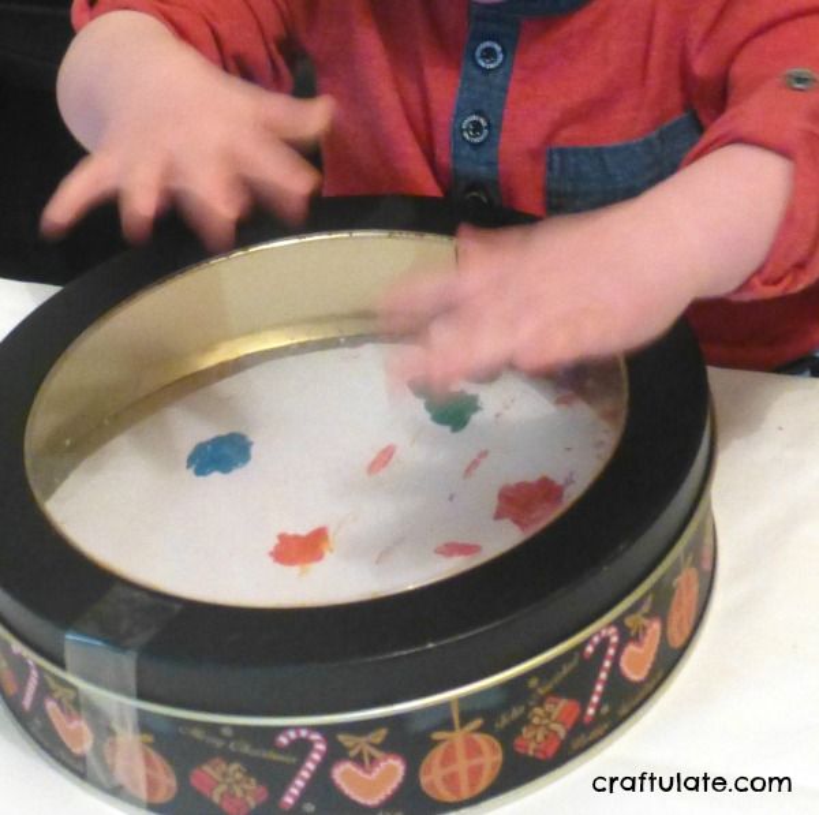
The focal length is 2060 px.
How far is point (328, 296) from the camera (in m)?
0.65
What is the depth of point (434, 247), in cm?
62.5
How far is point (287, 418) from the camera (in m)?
0.64
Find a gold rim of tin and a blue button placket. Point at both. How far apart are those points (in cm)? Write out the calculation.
Gold rim of tin: pixel (228, 365), depth: about 64.6 cm
Blue button placket: pixel (482, 103), depth: about 66.8 cm
Difference across the image: about 11.7 cm
Depth difference = 66.8 - 64.6 = 2.2 cm
Straight-line distance = sqrt(difference across the image^2 + depth difference^2) = sqrt(11.7^2 + 2.2^2) = 11.9 cm
